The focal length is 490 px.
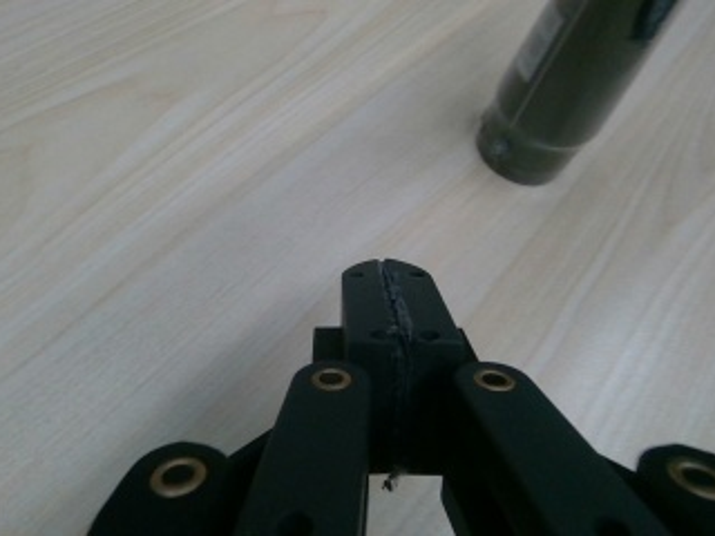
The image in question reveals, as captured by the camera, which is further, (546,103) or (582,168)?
(582,168)

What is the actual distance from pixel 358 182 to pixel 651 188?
0.12 meters

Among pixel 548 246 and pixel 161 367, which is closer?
pixel 161 367

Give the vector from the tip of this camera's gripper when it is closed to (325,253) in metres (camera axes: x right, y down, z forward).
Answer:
(-0.016, -0.012, 0.047)

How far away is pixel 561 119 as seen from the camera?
0.532ft

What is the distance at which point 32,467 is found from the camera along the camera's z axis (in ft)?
0.39

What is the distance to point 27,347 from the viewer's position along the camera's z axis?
0.13 meters

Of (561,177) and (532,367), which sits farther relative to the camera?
(561,177)

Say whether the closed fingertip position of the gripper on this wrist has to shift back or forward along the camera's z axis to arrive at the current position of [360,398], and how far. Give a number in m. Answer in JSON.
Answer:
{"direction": "back", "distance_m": 0.045}

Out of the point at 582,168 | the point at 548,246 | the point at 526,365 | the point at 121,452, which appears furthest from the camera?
the point at 582,168

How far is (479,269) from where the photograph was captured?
0.17 meters

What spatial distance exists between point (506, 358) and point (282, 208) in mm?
88

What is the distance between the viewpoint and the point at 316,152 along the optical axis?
0.18m

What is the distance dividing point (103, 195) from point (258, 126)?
59 millimetres

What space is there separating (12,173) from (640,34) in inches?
7.77

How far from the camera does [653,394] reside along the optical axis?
0.518 feet

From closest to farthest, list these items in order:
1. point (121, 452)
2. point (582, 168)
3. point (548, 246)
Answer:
1. point (121, 452)
2. point (548, 246)
3. point (582, 168)

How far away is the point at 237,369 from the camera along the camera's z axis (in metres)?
0.14

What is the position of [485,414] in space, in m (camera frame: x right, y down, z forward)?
(0.017, 0.020, 0.066)

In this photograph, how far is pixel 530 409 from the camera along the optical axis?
0.07 meters

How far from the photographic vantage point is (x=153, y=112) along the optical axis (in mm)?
174

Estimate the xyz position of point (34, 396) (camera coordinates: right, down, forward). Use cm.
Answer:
(-8.7, 3.5, 12.7)

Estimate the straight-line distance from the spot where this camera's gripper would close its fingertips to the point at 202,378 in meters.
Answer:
0.06

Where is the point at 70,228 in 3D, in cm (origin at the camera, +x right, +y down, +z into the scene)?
(-9.1, -1.2, 14.9)

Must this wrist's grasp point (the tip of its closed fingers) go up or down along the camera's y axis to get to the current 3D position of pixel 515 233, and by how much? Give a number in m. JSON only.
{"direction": "up", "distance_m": 0.020}

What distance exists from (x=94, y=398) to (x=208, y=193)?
7.3cm

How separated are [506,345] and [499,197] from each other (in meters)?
0.06
